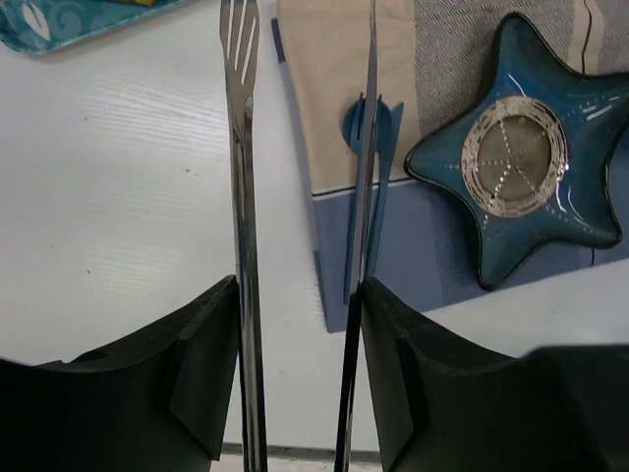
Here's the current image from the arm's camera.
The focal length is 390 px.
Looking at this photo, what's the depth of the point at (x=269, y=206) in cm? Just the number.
32.3
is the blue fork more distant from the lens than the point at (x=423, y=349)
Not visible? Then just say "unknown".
Yes
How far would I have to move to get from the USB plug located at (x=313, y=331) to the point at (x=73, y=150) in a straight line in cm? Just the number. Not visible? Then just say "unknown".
unknown
